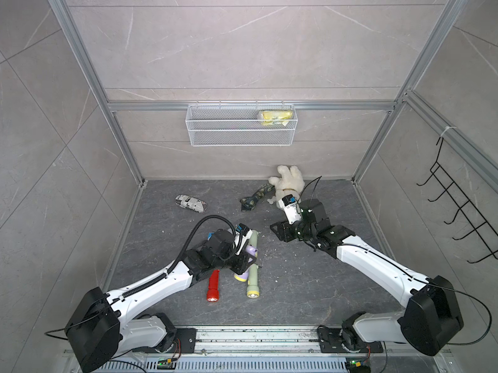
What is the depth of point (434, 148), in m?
0.753
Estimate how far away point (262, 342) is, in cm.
76.3
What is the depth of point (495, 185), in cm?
57.7
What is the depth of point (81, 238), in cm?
81.2
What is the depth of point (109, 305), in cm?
43.2
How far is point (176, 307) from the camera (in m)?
0.822
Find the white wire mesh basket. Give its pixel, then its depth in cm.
(257, 125), 91.3 cm
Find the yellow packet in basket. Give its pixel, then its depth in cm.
(271, 117), 86.3 cm
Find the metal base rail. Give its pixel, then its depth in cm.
(220, 349), 74.4 cm
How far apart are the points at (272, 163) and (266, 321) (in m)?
0.734
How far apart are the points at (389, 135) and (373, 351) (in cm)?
87.0
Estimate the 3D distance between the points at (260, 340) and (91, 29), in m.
1.180
